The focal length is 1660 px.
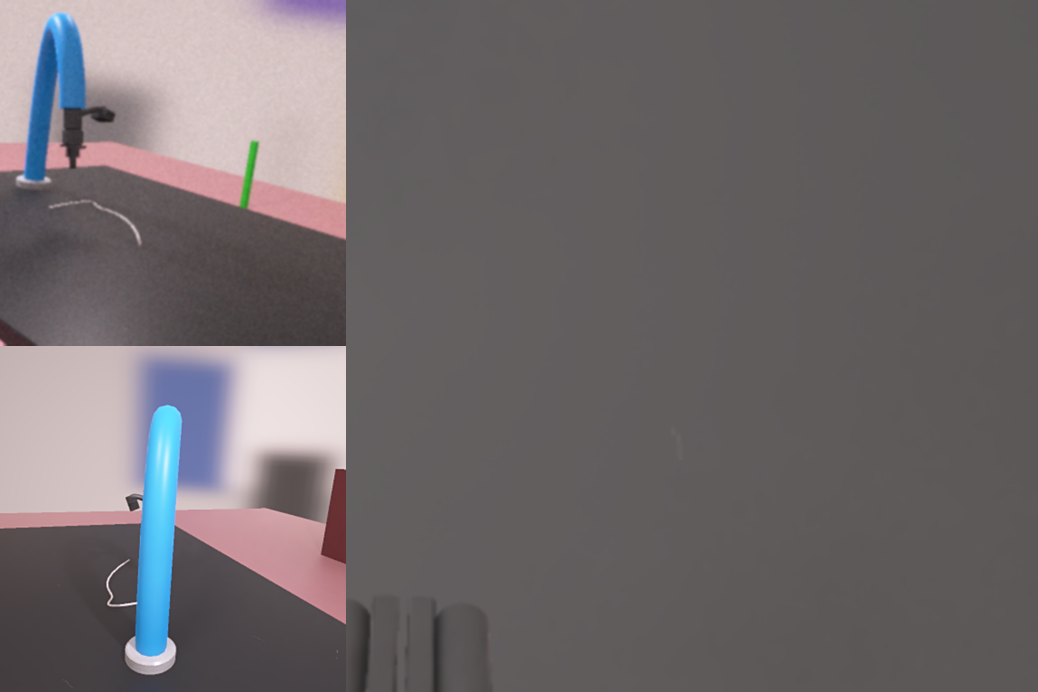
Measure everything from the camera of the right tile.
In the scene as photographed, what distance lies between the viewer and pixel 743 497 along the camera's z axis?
0.260 metres

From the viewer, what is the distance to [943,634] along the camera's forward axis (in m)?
0.279

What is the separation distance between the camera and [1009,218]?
254 mm

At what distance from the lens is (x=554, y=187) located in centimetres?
23.3

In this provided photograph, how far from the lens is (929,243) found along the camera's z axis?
0.252m

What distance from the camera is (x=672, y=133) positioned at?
23.5 centimetres
